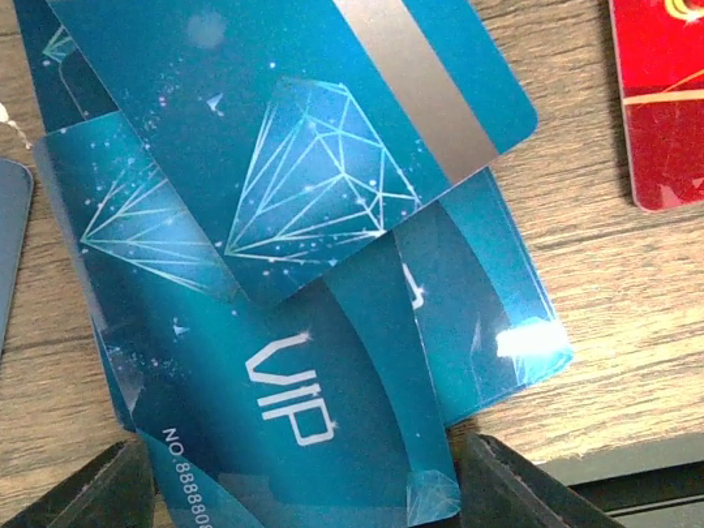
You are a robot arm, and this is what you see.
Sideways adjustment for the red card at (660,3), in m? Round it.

right: 0.06

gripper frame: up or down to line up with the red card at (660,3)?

up

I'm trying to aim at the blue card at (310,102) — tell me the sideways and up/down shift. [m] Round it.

right: 0.00, up: 0.06

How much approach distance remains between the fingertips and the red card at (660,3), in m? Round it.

0.02

